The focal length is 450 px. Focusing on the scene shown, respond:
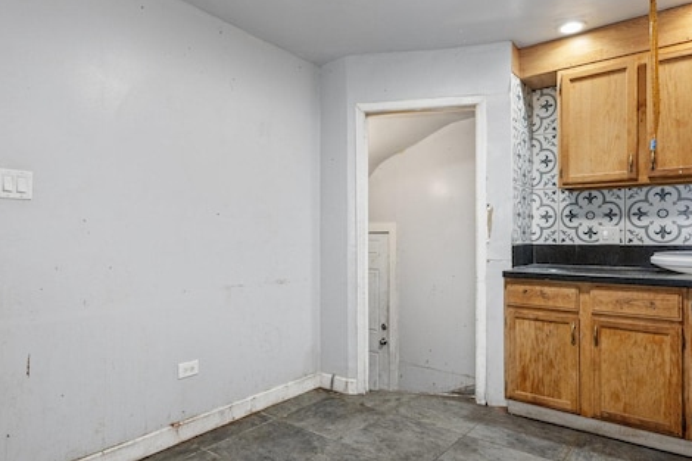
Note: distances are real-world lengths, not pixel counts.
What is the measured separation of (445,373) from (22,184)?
363cm

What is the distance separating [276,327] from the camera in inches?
117

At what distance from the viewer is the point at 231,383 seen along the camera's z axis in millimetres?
2662

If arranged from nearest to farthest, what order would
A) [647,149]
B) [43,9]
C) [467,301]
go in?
[43,9], [647,149], [467,301]

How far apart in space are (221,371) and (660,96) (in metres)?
2.93

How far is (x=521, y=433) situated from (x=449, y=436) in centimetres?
41

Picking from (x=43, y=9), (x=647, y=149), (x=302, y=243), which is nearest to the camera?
(x=43, y=9)

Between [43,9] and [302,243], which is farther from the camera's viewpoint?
[302,243]

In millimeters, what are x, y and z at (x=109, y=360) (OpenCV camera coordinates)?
(-1109, 612, 2104)

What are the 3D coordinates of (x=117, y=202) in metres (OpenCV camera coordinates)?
(-1.09, -0.13, 2.17)

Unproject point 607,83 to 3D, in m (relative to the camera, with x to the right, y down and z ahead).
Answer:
(1.55, -0.87, 2.70)

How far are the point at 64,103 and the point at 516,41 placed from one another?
8.49 ft

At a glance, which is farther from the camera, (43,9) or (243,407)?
(243,407)

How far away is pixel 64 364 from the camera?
6.40ft

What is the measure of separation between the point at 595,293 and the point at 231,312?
6.77 ft

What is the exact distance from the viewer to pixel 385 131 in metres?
4.13

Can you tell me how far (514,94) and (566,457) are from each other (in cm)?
212

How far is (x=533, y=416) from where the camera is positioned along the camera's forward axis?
2.64 m

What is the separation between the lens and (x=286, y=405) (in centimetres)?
288

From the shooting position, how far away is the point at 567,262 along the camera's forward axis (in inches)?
120

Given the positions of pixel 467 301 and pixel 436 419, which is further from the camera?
pixel 467 301

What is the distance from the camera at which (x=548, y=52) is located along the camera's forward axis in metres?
2.93

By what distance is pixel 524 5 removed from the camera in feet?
8.10
